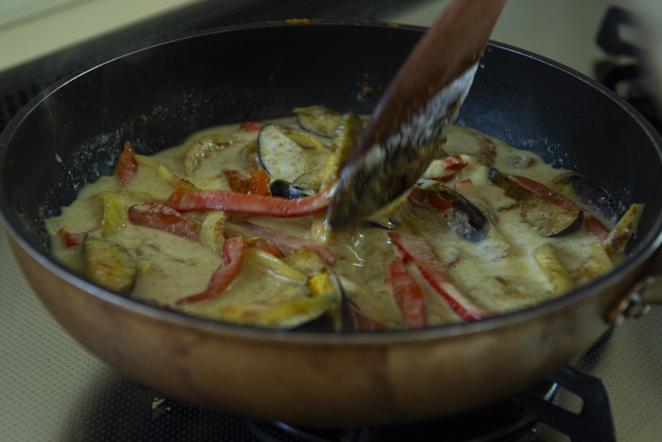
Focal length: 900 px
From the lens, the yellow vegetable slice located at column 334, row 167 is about 32.6 cm away.
